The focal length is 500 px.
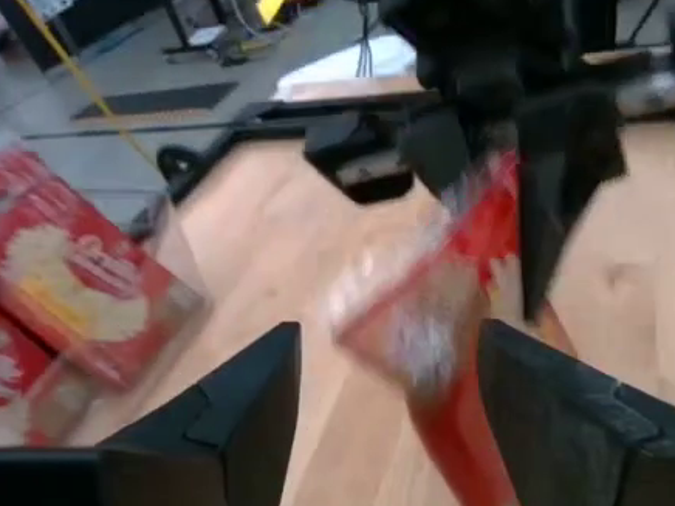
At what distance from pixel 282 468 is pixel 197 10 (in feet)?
18.021

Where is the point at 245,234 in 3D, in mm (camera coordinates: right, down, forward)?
(-94, -19, 519)

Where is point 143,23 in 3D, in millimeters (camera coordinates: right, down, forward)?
(-2173, -2566, 5666)

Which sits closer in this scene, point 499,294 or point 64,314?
point 499,294

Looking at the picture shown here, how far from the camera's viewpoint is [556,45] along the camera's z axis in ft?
0.624

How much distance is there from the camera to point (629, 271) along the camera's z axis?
34.8cm

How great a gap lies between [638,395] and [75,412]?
0.398 metres

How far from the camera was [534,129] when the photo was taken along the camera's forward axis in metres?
0.173

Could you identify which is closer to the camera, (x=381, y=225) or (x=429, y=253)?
(x=429, y=253)

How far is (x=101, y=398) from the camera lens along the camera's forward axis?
1.265ft

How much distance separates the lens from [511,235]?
170mm

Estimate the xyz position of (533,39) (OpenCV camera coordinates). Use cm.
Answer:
(7.4, -8.1, 18.8)

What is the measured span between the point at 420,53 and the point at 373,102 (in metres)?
0.455

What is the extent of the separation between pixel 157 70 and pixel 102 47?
161.8 cm

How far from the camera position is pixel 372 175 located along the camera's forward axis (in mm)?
241

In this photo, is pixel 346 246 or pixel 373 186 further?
pixel 346 246

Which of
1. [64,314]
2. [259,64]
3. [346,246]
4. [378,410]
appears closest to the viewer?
[378,410]

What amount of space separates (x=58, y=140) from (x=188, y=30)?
1.655 meters

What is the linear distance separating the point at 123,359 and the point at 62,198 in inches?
5.44

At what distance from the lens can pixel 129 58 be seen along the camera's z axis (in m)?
5.080

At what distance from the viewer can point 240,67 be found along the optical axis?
3.914 m

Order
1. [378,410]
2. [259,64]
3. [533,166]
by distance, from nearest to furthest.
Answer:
[533,166] → [378,410] → [259,64]

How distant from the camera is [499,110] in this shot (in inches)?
7.71
